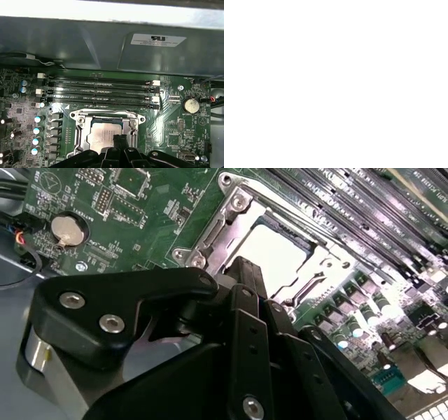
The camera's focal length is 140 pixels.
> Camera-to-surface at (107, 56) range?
12.5 centimetres
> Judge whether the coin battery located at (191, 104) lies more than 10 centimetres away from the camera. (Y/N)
Y
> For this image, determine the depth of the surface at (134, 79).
19.3 centimetres
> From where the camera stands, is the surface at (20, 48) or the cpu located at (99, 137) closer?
The surface at (20, 48)
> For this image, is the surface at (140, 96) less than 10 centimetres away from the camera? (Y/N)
N
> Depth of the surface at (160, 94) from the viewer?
19.4 centimetres
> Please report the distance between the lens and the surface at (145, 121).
19.1 centimetres
